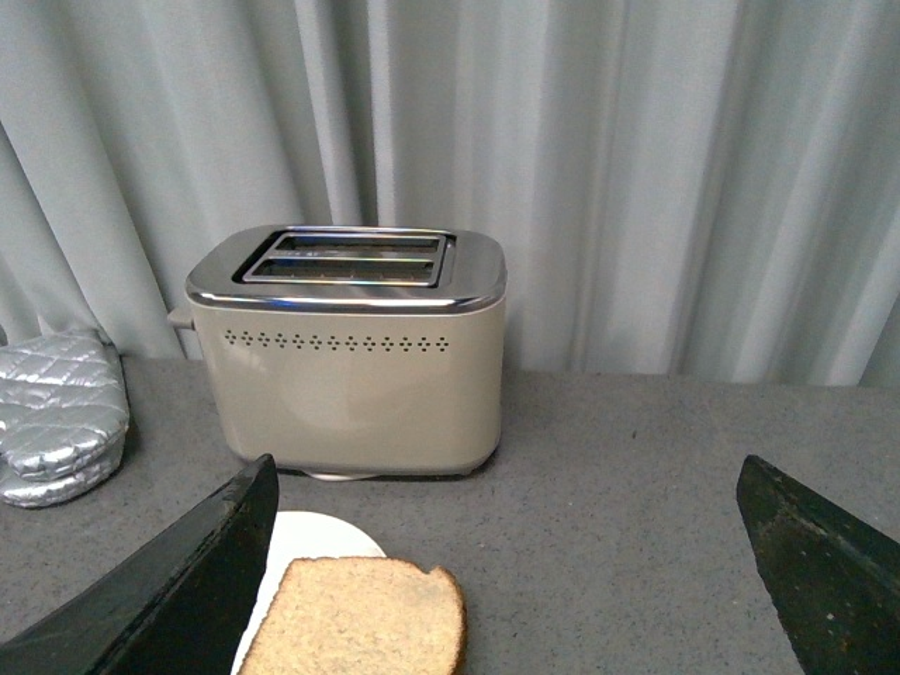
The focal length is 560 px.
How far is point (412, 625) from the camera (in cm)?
34.1
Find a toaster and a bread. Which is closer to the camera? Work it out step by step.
Toaster: pixel (352, 341), depth ~ 41.0 cm
Bread: pixel (345, 615), depth ~ 35.5 cm
Comparison: 35.5 < 41.0
Answer: bread
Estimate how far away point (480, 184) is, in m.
0.585
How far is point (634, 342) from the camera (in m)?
0.638
